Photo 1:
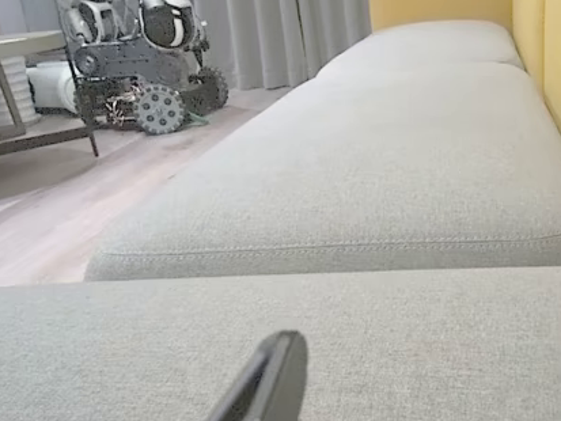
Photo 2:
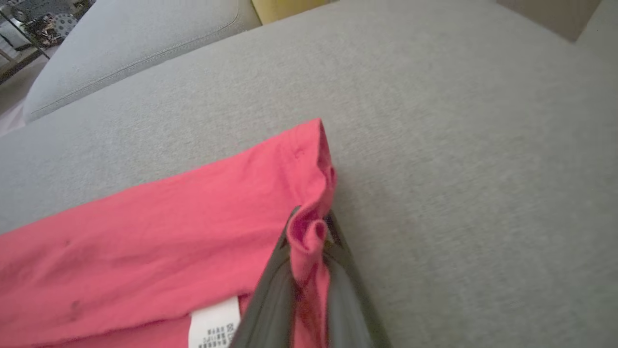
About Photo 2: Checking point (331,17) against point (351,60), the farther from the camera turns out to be point (331,17).
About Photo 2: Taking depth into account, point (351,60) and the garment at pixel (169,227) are 207 millimetres apart.
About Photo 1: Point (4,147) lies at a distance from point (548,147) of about 2271 millimetres.
